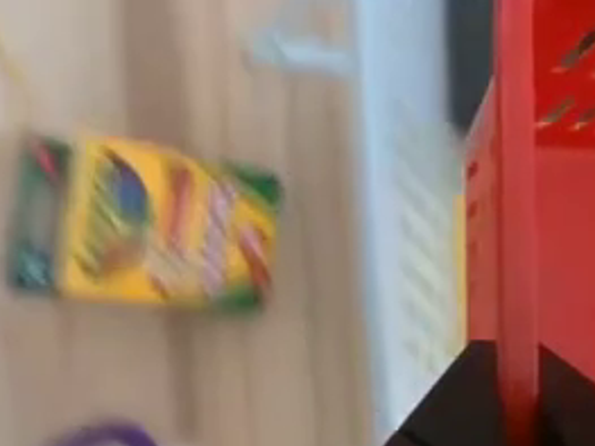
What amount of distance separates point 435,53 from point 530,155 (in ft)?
0.708

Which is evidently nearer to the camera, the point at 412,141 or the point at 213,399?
the point at 412,141

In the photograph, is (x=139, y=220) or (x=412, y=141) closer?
(x=412, y=141)

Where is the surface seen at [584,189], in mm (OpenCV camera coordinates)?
(65, -8, 158)

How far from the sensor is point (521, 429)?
0.270 ft

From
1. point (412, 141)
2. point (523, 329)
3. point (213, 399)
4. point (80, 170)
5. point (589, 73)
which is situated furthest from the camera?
point (213, 399)

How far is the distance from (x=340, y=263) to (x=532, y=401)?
33.9 cm

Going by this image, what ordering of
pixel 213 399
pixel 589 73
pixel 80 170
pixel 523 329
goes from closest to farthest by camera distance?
1. pixel 523 329
2. pixel 589 73
3. pixel 80 170
4. pixel 213 399

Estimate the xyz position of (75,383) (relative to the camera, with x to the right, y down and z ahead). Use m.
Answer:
(-0.099, 0.074, 0.360)

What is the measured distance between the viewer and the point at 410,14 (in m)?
0.293

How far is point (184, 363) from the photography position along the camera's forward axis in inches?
15.00

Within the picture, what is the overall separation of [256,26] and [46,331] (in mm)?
191

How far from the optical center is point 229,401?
0.387 m

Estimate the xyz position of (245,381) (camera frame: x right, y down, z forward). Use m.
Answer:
(-0.025, 0.082, 0.391)

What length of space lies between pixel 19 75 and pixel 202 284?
126 millimetres

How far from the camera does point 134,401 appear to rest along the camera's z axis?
369mm

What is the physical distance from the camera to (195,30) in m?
0.404

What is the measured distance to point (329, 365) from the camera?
410mm

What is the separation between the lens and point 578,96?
0.437 ft

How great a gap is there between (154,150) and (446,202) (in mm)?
145

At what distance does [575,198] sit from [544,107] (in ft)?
0.098

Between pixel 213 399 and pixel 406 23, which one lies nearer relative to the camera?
pixel 406 23

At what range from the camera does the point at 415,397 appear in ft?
0.892
